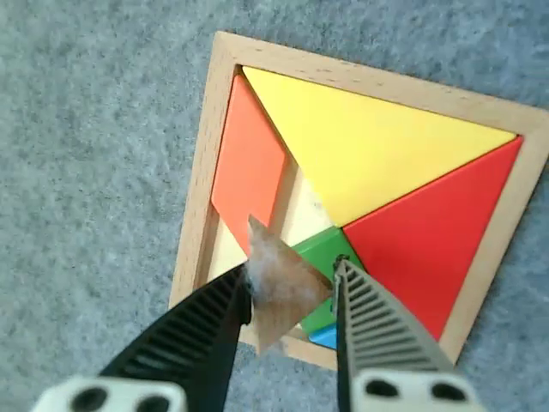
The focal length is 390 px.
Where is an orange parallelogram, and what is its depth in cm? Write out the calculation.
Position in the image: (250, 164)
Endpoints: (218, 159), (283, 173)
Apparent span = sqrt((283 - 218)^2 + (173 - 159)^2) = 66 px
Real span: about 2.5 cm
Depth = focal length * real span / apparent span = 390 * 2.5 / 66 = 14.8 cm
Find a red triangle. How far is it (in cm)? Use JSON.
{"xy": [429, 241], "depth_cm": 14.0}
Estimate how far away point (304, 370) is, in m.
0.175
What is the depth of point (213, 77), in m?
0.138
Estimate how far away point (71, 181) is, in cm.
17.0
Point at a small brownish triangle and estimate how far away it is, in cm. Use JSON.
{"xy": [279, 300], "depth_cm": 11.6}
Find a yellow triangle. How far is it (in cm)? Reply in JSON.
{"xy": [360, 146], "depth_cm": 13.5}
